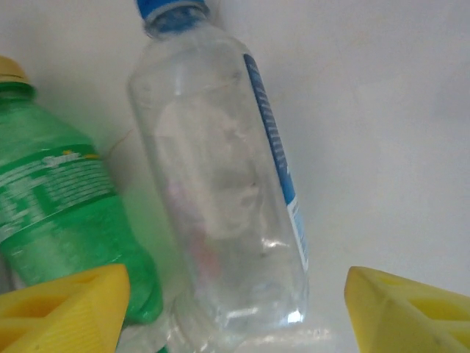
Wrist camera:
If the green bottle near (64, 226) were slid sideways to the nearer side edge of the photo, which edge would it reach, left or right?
left
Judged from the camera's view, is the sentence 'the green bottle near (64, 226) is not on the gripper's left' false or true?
false
